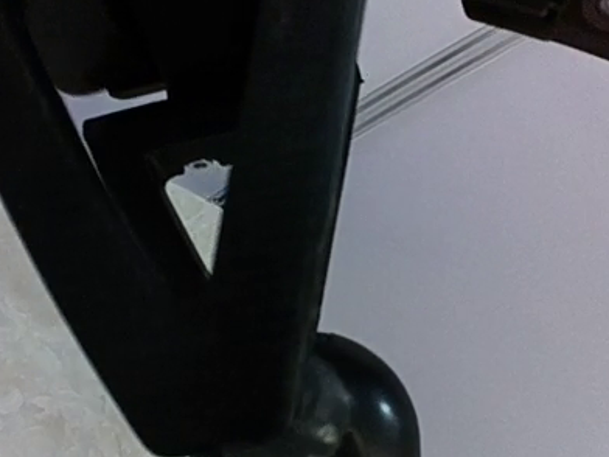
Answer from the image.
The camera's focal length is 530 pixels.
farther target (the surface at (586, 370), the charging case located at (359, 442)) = surface at (586, 370)
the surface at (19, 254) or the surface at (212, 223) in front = surface at (19, 254)
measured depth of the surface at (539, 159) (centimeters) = 54.9
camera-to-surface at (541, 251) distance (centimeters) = 51.6
